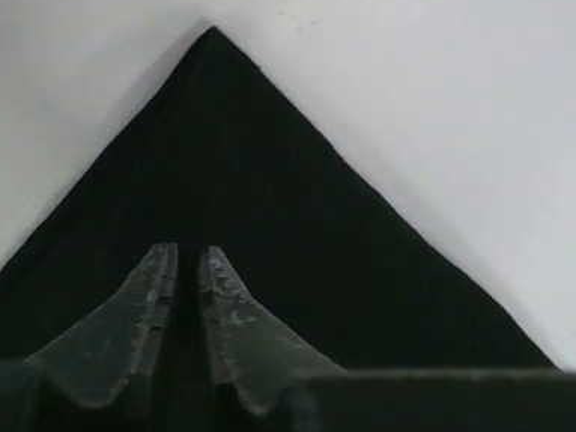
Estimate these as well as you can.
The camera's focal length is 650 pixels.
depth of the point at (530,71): 0.270m
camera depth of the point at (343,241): 0.249m
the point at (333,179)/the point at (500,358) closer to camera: the point at (333,179)
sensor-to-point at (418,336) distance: 0.272m
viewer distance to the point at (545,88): 0.275m
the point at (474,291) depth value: 0.279m
